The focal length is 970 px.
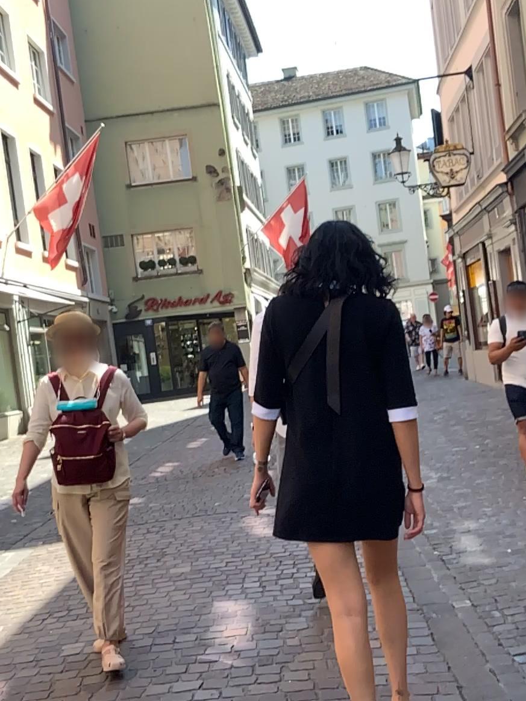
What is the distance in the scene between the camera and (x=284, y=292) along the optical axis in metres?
3.00

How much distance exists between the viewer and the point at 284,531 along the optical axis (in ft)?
9.46

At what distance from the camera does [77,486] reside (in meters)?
4.23

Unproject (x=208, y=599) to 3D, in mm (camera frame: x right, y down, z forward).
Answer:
(-282, 1283, 4969)

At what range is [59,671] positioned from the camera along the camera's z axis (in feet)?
13.6

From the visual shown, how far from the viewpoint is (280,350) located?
9.90ft

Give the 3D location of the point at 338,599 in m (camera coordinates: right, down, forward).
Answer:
(0.23, 0.75, 2.91)

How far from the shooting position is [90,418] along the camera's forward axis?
167 inches

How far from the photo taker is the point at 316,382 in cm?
287

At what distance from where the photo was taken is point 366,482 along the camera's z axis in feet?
9.36

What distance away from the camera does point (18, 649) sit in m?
4.53

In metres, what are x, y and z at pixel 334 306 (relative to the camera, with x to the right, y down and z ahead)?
(0.21, -0.13, 2.86)
